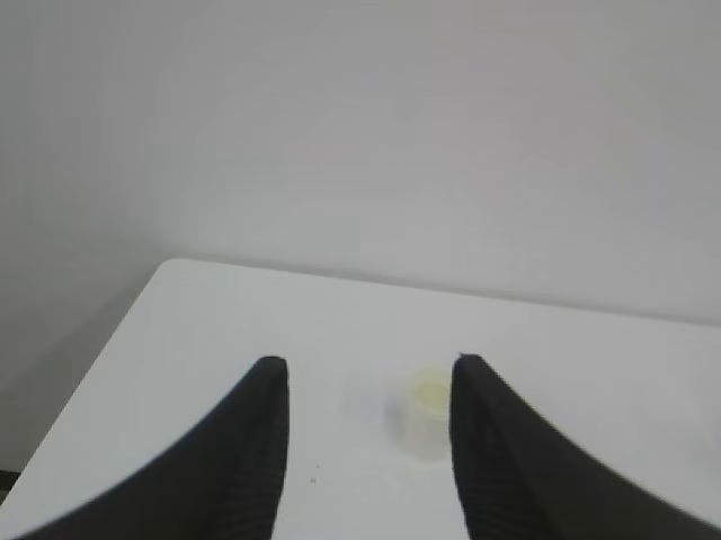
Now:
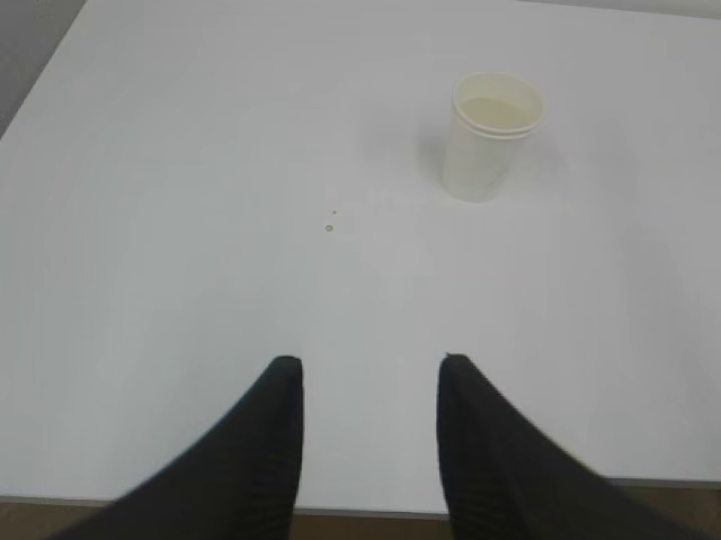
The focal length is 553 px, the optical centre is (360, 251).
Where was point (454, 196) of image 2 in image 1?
[411, 457]
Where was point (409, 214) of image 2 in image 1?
[375, 471]
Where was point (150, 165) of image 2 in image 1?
[181, 422]
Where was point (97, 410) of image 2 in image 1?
out of view
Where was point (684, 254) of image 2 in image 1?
hidden
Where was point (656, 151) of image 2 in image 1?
[567, 425]
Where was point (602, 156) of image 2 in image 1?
hidden
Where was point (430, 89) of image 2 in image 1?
[397, 364]
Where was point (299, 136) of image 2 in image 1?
[295, 400]
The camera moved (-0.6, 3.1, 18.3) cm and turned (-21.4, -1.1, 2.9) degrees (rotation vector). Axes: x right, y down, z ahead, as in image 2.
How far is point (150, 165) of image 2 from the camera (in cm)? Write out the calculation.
Match in image 1: (181, 422)
Lens distortion: small
With the camera's turn undone = (181, 422) rotated by (21.4, 1.1, -2.9) degrees = (204, 218)
Disparity in x = 204 - 150 = 54 px
Pixels from centre = 204 - 360 = -156 px
Depth = (focal length × move right - pixels from centre × move ahead) / disparity = (553 × (-0.6) - (-156) × 18.3) / 54 = (-331.8 - (-2854.8)) / 54 = 2523 / 54 = 46.7 cm
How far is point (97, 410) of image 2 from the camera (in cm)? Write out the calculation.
Match in image 1: out of view, so can't triangulate
Estimated depth ≈ 34.4 cm
